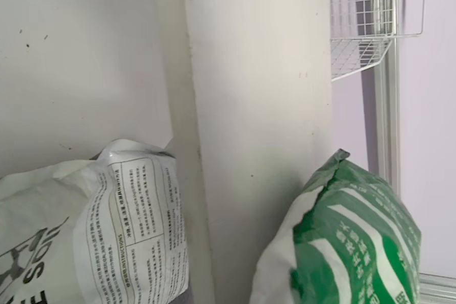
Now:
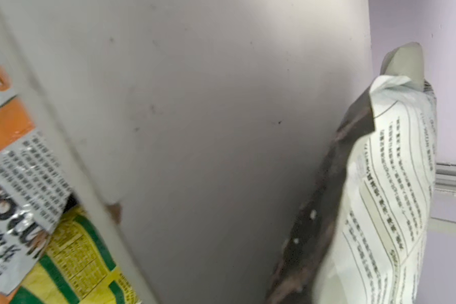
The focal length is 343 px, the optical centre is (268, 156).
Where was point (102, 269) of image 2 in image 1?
out of view
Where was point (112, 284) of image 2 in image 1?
out of view
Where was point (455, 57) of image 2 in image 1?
hidden
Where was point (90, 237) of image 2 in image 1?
out of view
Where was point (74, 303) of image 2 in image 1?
out of view
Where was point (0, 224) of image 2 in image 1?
out of view
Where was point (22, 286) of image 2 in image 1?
out of view
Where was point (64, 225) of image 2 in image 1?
out of view
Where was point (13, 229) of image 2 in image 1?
out of view
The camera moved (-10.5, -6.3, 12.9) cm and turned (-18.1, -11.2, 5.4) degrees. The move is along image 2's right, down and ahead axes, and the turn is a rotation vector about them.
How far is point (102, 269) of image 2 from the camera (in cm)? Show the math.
Match in image 1: out of view, so can't triangulate
Estimated depth ≈ 21.3 cm
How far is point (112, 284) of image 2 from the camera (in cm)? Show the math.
Match in image 1: out of view, so can't triangulate
Estimated depth ≈ 22.1 cm
